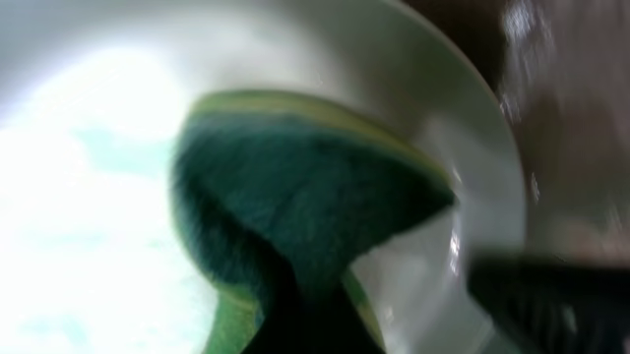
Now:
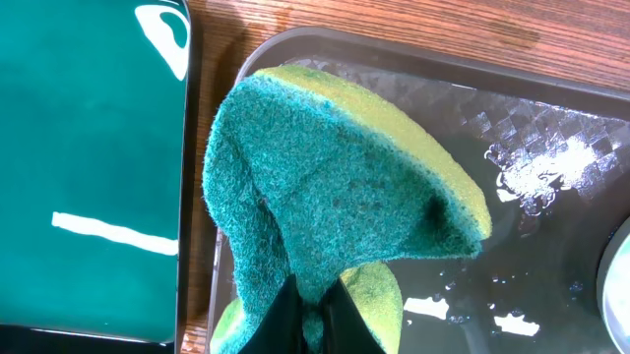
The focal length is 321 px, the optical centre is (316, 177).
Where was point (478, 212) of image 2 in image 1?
moved
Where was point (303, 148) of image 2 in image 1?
moved
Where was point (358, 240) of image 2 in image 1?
moved
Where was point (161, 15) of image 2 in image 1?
out of view
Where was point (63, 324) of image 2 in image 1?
out of view
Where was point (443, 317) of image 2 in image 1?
out of view
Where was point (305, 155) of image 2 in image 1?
moved
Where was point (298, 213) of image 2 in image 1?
moved
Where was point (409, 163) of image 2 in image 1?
moved
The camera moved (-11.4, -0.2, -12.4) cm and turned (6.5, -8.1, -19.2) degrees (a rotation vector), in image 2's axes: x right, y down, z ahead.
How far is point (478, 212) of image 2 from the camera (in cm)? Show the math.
Match in image 1: it moved, so can't triangulate
Depth by eye ≈ 7.5 cm
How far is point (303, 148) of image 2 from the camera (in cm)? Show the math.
Match in image 1: it moved, so can't triangulate
Depth by eye ≈ 7.3 cm
